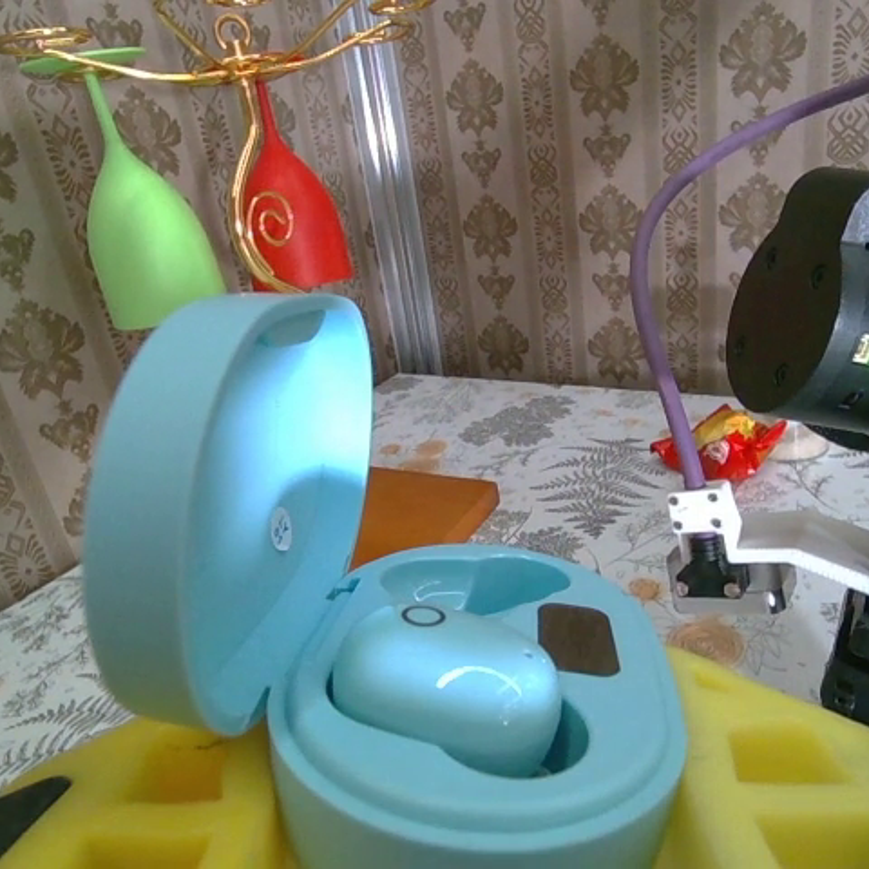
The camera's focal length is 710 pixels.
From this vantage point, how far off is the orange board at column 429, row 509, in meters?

Around 0.512 m.

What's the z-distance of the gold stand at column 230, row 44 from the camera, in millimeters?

About 417 mm from the camera.

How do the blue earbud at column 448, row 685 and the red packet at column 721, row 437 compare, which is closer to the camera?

The blue earbud is the nearer one.

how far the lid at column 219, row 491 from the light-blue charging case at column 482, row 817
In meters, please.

About 0.038 m, straight-line.

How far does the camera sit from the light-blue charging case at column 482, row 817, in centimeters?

That's 5.0 cm.

